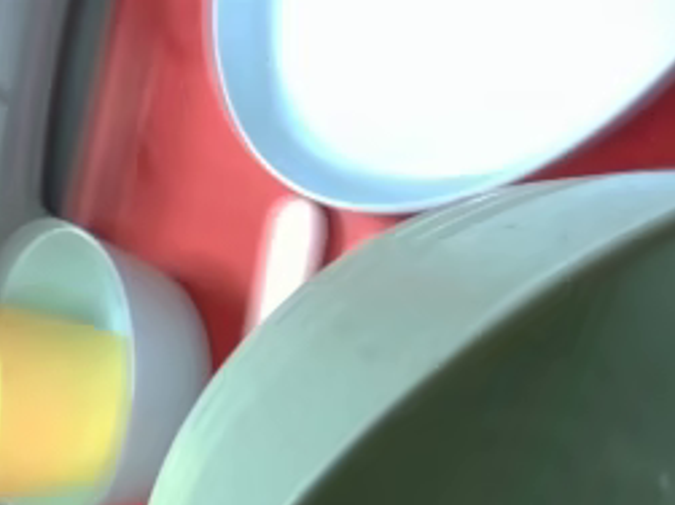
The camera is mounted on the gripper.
### Between the spot at (568, 503) and the spot at (434, 178), which is further from where the shot was taken?
(A) the spot at (434, 178)
(B) the spot at (568, 503)
(A)

### Give me the depth of the spot at (490, 63).
(A) 10.2 in
(B) 33.4 in
(C) 60.4 in
(D) 18.4 in
(A)

### The spot at (57, 216) is how far from the camera?
(A) 8.6 in
(B) 15.1 in
(B)

### Does the gap between the lens and the spot at (25, 165) exceed 30 in?
(A) No
(B) Yes
(A)

### Does the camera see the spot at (329, 173) at a greater distance than the spot at (283, 487)?
(A) Yes
(B) No
(A)

### I want to know how far the spot at (568, 503) is from the spot at (490, 63).
(A) 6.0 in
(B) 3.1 in
(A)

